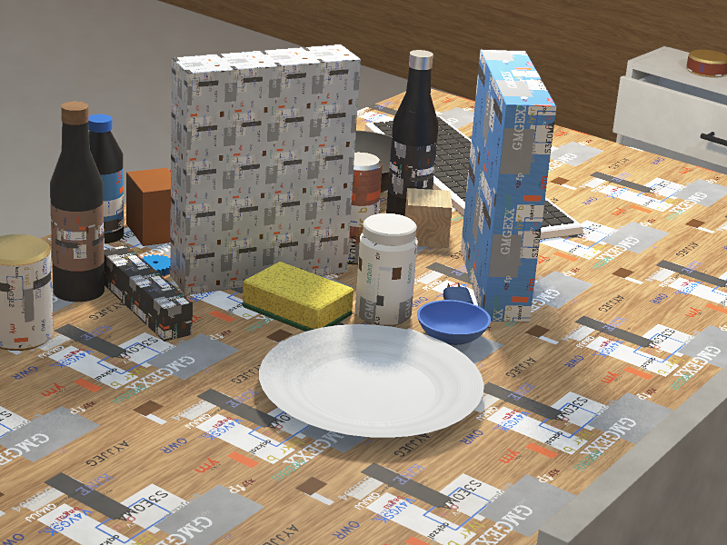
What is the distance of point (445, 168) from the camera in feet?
7.129

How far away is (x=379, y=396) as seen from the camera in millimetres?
1609

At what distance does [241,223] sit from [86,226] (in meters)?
0.182

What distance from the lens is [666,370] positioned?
67.29 inches

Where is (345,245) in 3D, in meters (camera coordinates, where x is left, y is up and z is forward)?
(0.022, 0.033, 1.867)

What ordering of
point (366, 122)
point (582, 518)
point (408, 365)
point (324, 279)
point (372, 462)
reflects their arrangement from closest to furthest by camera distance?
point (582, 518) → point (372, 462) → point (408, 365) → point (324, 279) → point (366, 122)

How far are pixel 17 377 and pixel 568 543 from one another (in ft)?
2.841

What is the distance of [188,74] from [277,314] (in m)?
0.293

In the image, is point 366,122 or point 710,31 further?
point 710,31

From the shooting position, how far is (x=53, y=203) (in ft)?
5.664

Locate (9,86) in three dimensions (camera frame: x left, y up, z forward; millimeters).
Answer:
(1137, 597, 4873)

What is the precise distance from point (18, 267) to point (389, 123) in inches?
33.65

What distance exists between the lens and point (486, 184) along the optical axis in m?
1.783

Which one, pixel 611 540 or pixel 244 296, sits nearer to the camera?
pixel 611 540

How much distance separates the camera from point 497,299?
177.7cm

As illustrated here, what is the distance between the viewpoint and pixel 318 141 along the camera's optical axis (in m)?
1.787

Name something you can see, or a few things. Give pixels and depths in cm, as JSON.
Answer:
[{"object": "bottle", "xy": [76, 213], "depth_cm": 171.9}]

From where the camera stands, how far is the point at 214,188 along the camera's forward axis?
1.755 meters
